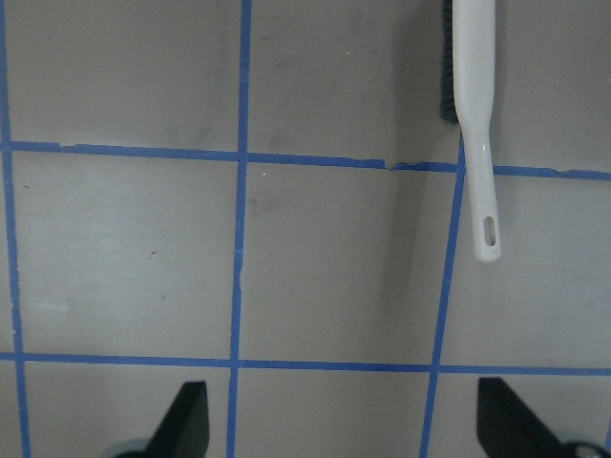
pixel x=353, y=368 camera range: 52.4 centimetres
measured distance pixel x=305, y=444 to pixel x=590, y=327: 37.2 centimetres
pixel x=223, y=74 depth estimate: 45.2 centimetres
